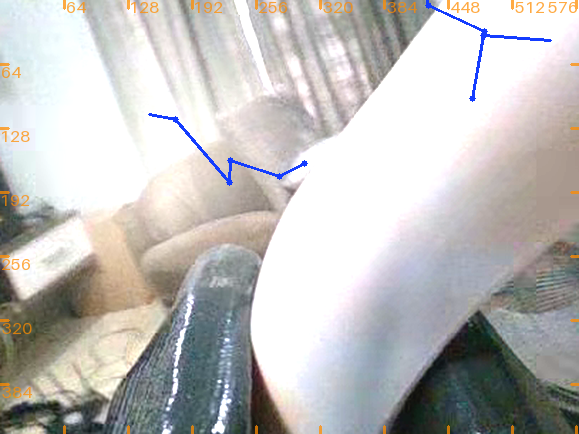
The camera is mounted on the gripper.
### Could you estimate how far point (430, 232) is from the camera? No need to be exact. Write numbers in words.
six centimetres

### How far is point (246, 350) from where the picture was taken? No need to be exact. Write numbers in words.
six centimetres

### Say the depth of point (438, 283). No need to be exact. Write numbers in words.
six centimetres

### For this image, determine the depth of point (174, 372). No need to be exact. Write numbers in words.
six centimetres

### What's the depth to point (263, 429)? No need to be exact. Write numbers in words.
seven centimetres

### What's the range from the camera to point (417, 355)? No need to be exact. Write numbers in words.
six centimetres

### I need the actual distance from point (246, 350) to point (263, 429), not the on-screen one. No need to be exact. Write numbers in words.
one centimetre

